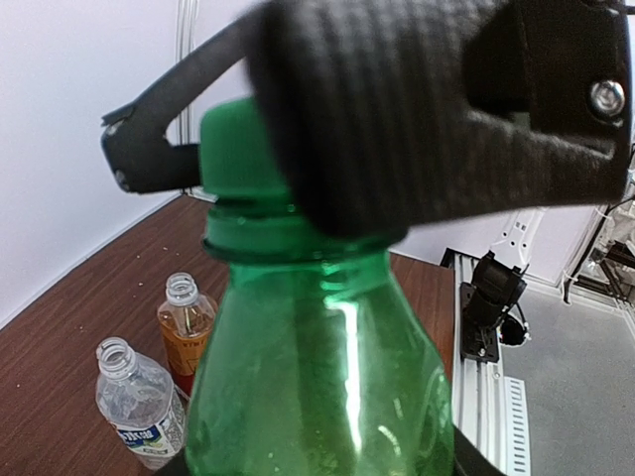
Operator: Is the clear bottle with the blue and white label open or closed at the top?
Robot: Open, with no cap
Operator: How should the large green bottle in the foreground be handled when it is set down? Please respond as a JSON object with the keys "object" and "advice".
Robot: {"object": "green bottle", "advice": "Keep it upright, lower it gently onto a clear flat area, and release the grip only once its base is stable."}
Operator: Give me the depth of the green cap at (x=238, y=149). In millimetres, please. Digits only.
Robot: 54
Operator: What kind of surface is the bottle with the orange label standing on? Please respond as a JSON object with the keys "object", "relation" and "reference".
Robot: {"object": "bottle with the orange label", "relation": "on", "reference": "dark brown wood-grain surface"}
